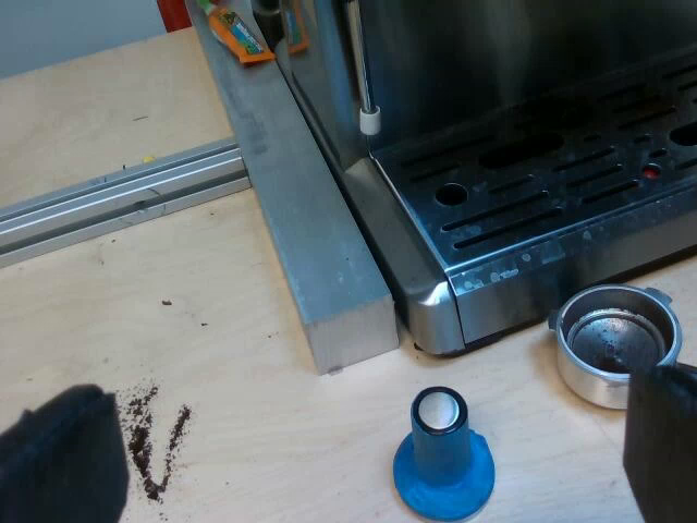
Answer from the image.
The direct distance between the surface at (407, 287) and the surface at (394, 197) works out to 0.069 metres.
Along the camera's viewing axis, the surface at (407, 287) is 0.357 metres out.
The picture puts the surface at (498, 61) at a depth of 0.414 metres.
The segment joining the surface at (498, 61) and the surface at (202, 69) has a length of 0.329 metres.
The camera sees the surface at (394, 197) at a depth of 0.401 metres.
Taking depth into account, the surface at (107, 260) and the surface at (552, 72) are 0.332 metres apart.
